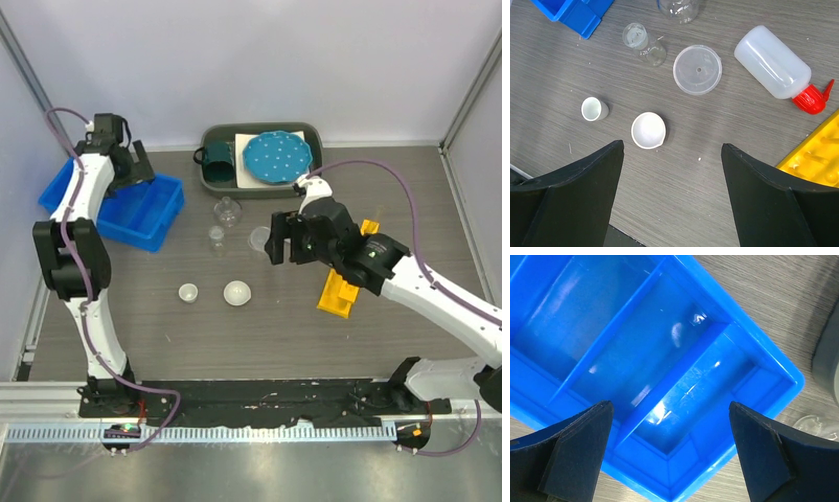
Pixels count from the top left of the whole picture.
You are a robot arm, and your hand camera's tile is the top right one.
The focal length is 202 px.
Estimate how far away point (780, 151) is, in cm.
31.7
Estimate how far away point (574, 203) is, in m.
0.079
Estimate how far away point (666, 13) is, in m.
0.340
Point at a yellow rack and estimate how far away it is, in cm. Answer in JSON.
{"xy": [818, 154], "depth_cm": 28.9}
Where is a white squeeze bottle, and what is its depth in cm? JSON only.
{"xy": [772, 61], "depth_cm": 27.9}
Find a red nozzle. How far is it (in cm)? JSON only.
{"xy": [813, 97], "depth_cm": 27.0}
